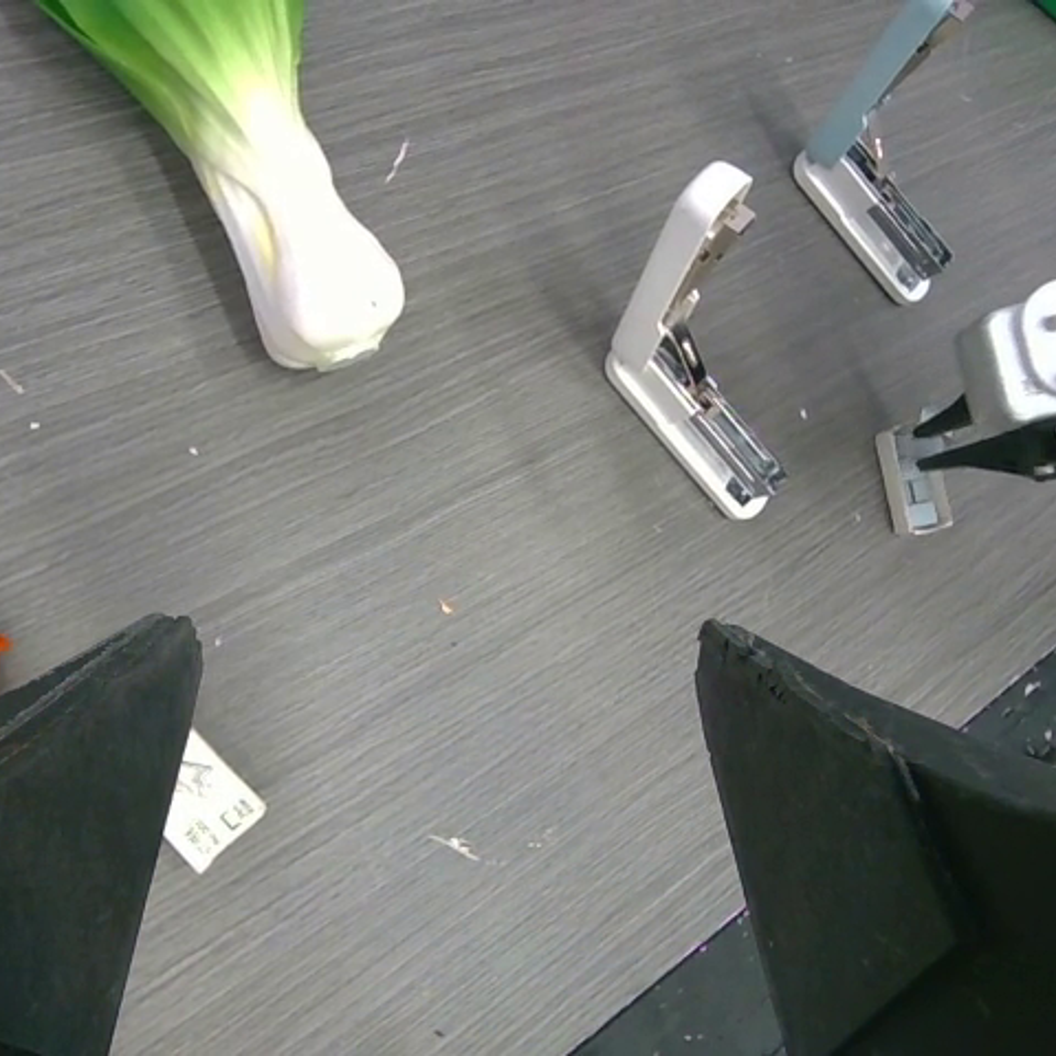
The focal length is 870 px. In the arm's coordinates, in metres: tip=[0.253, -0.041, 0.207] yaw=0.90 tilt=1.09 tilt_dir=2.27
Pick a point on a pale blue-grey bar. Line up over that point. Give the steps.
Pale blue-grey bar: at (874, 161)
Spot straight below the gripper: (269, 667)
Error right in the image: about 0.297 m
Error up in the image: about 0.260 m
Image right, in the arm's axes = (cos(yaw), sin(yaw)) = (cos(0.90), sin(0.90)) = (0.622, 0.783)
Image up, in the arm's axes = (-sin(yaw), cos(yaw)) = (-0.783, 0.622)
Move = error right * image right + error up * image up = 0.297 * (0.622, 0.783) + 0.260 * (-0.783, 0.622) = (-0.019, 0.394) m
New position = tip + move = (0.253, -0.041) + (-0.019, 0.394) = (0.234, 0.353) m
Distance to move = sqrt((-0.019)^2 + 0.394^2) = 0.394 m
Lined up already (within 0.02 m)? 0.394 >= 0.02, so no
